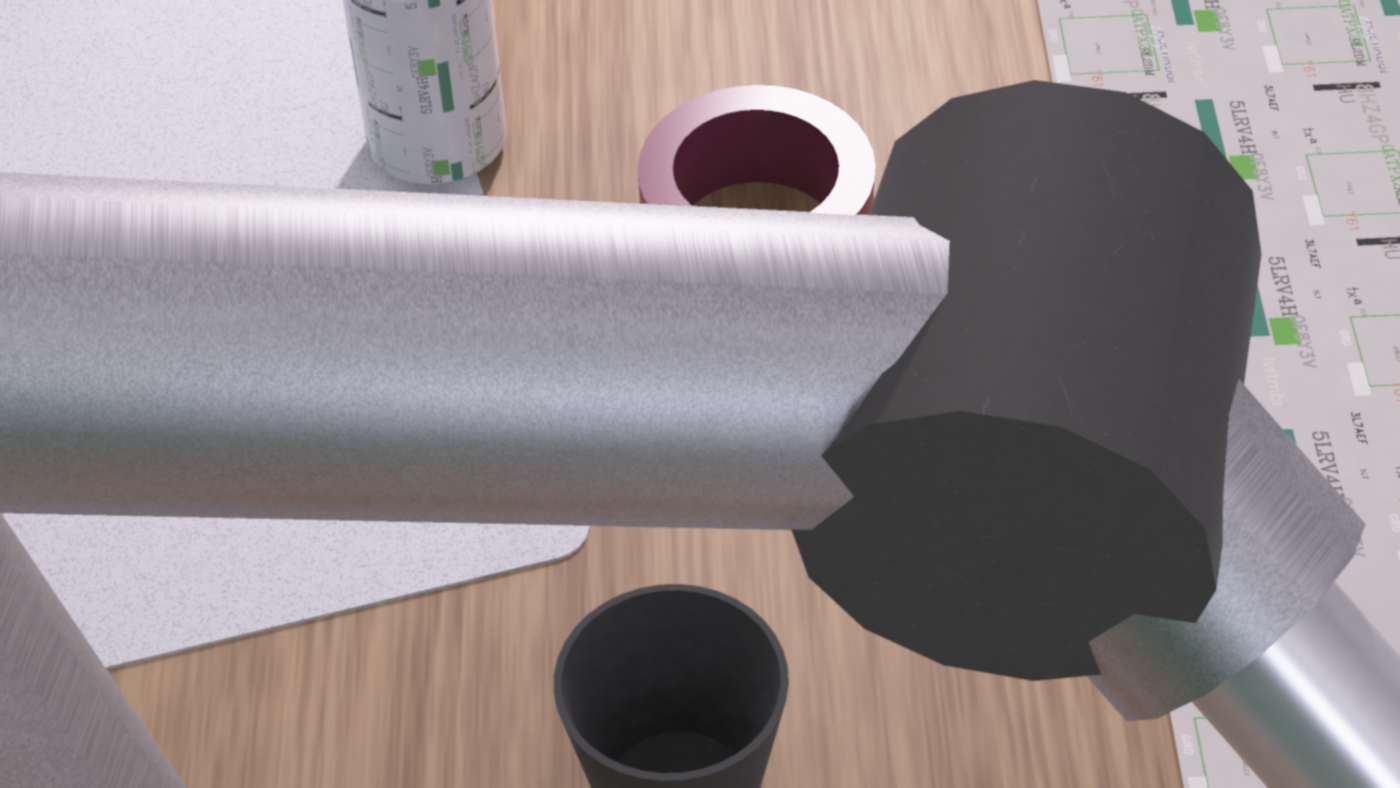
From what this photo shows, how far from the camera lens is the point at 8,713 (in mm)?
564

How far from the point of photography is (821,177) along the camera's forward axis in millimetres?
1206

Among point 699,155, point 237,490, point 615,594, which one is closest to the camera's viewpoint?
point 237,490

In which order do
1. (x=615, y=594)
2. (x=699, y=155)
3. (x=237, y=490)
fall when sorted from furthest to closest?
(x=699, y=155) → (x=615, y=594) → (x=237, y=490)

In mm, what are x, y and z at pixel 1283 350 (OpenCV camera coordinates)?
(484, -36, 2139)

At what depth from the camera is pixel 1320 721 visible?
555mm

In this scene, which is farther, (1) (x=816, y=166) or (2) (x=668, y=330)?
(1) (x=816, y=166)

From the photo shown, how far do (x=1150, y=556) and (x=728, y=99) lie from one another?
2.287ft

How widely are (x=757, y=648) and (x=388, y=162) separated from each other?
36.6 centimetres

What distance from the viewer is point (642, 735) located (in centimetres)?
102.3

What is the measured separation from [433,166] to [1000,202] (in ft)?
2.298

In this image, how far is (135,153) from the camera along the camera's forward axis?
125.2cm

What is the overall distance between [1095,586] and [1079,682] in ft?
1.683

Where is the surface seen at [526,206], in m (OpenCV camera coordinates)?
(-0.036, -0.039, 0.533)

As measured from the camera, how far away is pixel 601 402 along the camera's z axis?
51.4cm

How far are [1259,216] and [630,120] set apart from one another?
1108mm

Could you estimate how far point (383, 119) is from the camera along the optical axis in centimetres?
120.1

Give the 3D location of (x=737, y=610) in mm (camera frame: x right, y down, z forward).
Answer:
(14, 82, 971)

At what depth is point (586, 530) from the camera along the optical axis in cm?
109.6

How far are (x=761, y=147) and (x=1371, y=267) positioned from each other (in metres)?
1.124

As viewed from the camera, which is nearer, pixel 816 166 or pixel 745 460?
pixel 745 460

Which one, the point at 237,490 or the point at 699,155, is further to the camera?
the point at 699,155

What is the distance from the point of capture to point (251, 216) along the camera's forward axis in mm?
510
